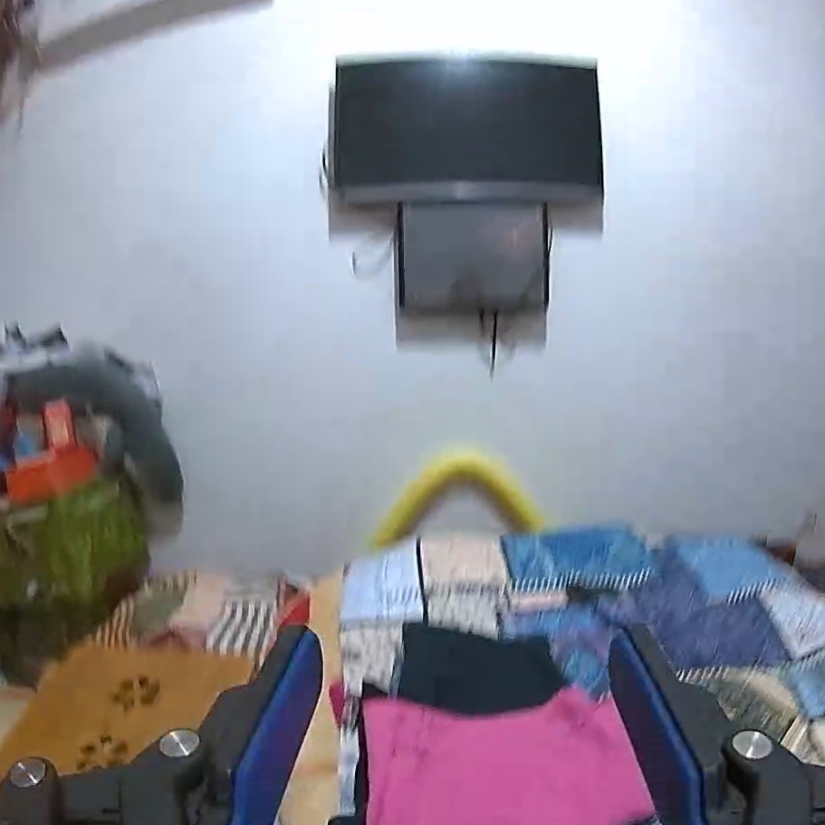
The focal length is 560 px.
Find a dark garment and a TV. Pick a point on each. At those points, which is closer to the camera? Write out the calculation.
Dark garment: pixel (455, 671), depth ≈ 57.8 cm
TV: pixel (419, 128), depth ≈ 123.9 cm
Compare the depths: 57.8 < 123.9
Answer: dark garment
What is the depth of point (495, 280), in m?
1.382
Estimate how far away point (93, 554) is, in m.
1.217
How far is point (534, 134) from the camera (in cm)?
126.2
